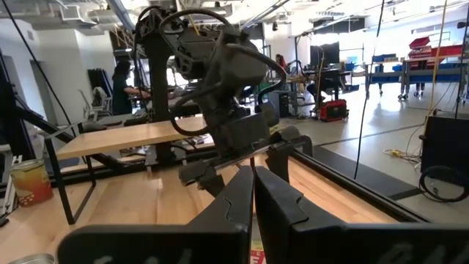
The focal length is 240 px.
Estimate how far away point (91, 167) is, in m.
0.663
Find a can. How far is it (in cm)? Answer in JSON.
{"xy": [30, 177], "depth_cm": 55.9}
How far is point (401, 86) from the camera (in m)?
5.426
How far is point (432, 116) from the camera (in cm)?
196.4
